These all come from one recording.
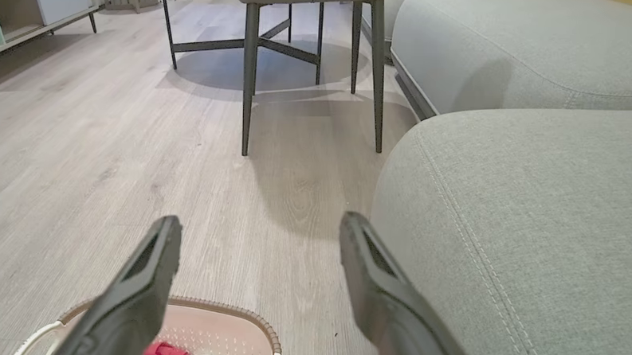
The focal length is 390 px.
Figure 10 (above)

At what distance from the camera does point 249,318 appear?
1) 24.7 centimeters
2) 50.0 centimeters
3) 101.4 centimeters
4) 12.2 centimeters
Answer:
2)
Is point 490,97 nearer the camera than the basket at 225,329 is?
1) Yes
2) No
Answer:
2)
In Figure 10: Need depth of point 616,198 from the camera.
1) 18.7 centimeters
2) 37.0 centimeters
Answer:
2)
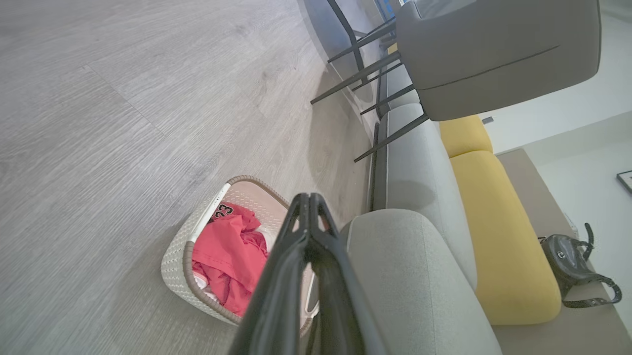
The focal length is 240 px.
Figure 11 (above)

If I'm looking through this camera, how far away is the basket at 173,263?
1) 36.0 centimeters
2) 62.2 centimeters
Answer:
1)
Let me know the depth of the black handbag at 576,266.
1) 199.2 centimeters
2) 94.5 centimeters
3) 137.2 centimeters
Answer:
3)
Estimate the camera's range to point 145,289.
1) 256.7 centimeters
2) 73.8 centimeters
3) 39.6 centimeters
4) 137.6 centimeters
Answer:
3)
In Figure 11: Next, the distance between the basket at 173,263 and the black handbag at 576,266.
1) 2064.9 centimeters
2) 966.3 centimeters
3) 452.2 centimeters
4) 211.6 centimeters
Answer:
4)
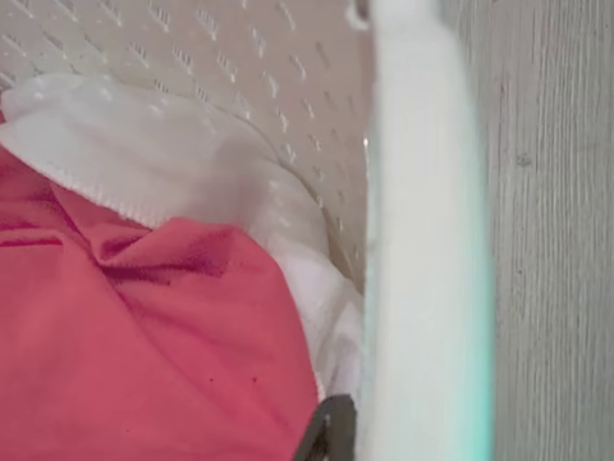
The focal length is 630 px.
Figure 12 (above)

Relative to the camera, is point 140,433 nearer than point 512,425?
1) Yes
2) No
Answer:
1)
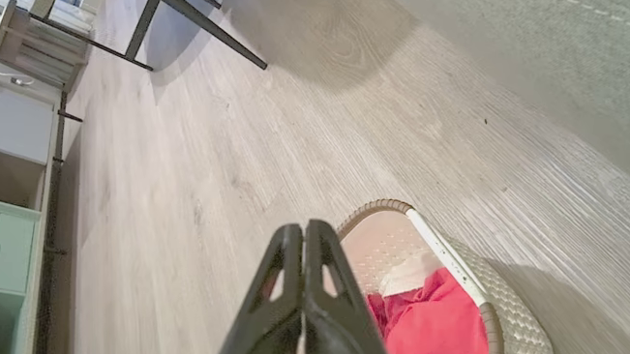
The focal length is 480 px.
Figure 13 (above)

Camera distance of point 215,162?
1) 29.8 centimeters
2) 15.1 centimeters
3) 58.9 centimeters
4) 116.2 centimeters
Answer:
4)
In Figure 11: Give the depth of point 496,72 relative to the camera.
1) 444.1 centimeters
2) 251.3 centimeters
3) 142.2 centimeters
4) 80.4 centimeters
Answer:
4)
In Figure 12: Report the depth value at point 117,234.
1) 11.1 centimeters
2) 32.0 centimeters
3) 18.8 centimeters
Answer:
3)
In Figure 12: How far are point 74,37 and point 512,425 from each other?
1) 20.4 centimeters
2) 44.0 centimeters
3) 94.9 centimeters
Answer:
1)
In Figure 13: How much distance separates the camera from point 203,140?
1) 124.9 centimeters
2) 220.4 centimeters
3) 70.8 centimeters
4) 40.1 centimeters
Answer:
1)
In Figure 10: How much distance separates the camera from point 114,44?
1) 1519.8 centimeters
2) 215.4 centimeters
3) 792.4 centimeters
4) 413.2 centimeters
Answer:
2)
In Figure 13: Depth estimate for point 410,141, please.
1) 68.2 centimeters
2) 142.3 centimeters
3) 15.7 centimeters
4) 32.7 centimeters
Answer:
1)
